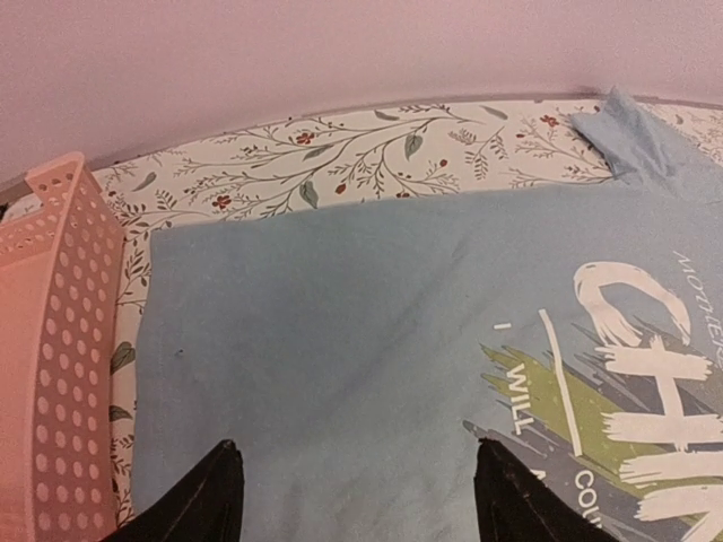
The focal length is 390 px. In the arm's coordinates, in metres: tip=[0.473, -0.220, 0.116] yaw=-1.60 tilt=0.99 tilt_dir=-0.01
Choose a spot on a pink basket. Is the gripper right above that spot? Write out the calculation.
Pink basket: pixel (59, 251)
Going straight down, the gripper lands at: (365, 468)
Offset right in the picture ≈ -0.179 m
Offset up in the picture ≈ 0.098 m
Picture right, in the arm's axes = (cos(yaw), sin(yaw)) = (cos(-1.60), sin(-1.60)) = (-0.029, -1.000)
Picture up, in the arm's axes = (-sin(yaw), cos(yaw)) = (1.000, -0.029)
Move = offset right · picture right + offset up · picture up = -0.179 · (-0.029, -1.000) + 0.098 · (1.000, -0.029) = (0.103, 0.176) m
Goal = tip + move = (0.473, -0.220) + (0.103, 0.176) = (0.576, -0.044) m
Length of the move = √(0.103² + 0.176²) = 0.204 m
Lined up (within 0.02 m)? 0.204 ≥ 0.02, so no
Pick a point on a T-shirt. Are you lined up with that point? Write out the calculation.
T-shirt: pixel (350, 341)
Going straight down, the gripper lands at: (365, 468)
Offset right in the picture ≈ -0.008 m
Offset up in the picture ≈ 0.075 m
Picture right, in the arm's axes = (cos(yaw), sin(yaw)) = (cos(-1.60), sin(-1.60)) = (-0.029, -1.000)
Picture up, in the arm's axes = (-sin(yaw), cos(yaw)) = (1.000, -0.029)
Move = offset right · picture right + offset up · picture up = -0.008 · (-0.029, -1.000) + 0.075 · (1.000, -0.029) = (0.075, 0.006) m
Goal = tip + move = (0.473, -0.220) + (0.075, 0.006) = (0.548, -0.214) m
Length of the move = √(0.075² + 0.006²) = 0.075 m
Lined up (within 0.02 m)? 0.075 ≥ 0.02, so no
